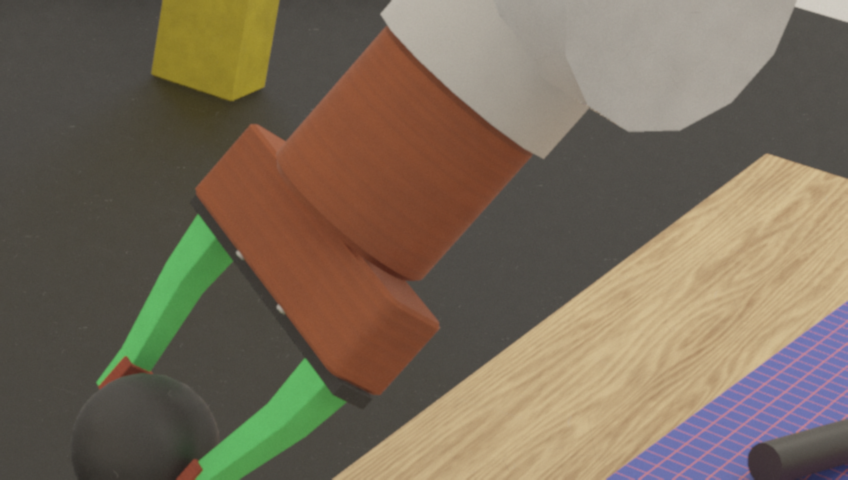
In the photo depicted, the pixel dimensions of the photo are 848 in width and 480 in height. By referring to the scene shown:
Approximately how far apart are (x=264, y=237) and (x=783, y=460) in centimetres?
54.6

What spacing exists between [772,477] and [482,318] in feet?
8.26

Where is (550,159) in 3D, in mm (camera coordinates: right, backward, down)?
(235, -4712, -149)

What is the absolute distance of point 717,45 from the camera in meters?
0.90

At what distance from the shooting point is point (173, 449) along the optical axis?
94.4 cm

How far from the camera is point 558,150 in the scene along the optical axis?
15.651ft

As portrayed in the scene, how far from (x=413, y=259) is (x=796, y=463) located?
1.805 ft

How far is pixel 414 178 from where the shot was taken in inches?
35.81

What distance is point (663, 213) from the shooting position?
14.924 ft

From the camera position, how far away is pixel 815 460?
4.700 feet

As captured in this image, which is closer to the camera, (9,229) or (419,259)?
(419,259)

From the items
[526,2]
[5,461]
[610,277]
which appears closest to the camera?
[526,2]

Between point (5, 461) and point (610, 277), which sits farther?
point (5, 461)

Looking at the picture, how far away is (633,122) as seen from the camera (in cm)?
89.4

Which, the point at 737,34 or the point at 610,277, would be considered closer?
the point at 737,34

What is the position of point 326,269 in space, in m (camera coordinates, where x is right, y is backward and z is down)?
(-0.035, -0.925, 0.011)

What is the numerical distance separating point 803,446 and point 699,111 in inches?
21.84

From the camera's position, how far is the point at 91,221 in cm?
400.4

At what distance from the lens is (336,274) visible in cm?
92.1

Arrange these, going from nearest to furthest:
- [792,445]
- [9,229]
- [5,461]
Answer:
1. [792,445]
2. [5,461]
3. [9,229]

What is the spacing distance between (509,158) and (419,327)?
0.228ft

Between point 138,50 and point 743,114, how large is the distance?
4.126 ft

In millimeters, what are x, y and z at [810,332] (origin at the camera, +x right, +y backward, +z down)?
(253, -1660, 60)
